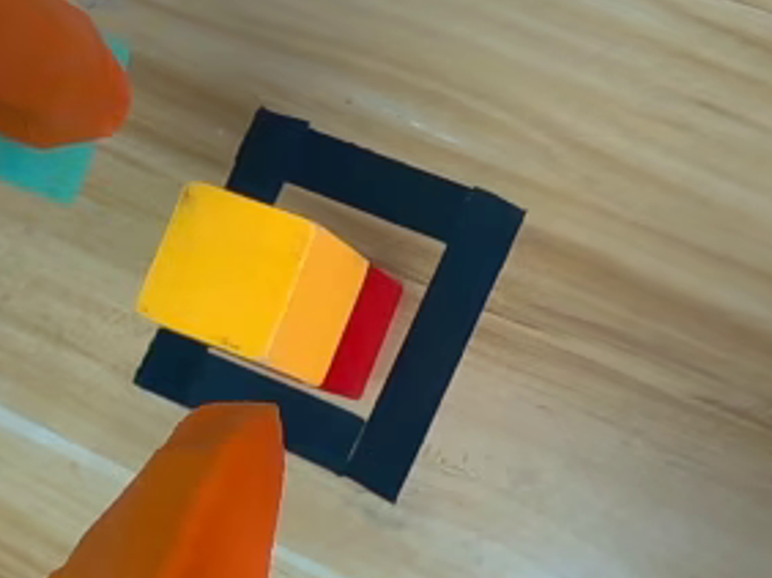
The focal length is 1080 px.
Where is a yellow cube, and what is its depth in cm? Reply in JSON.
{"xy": [250, 275], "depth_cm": 27.0}
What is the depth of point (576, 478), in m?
0.331
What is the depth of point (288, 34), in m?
0.370
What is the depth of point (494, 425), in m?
0.338
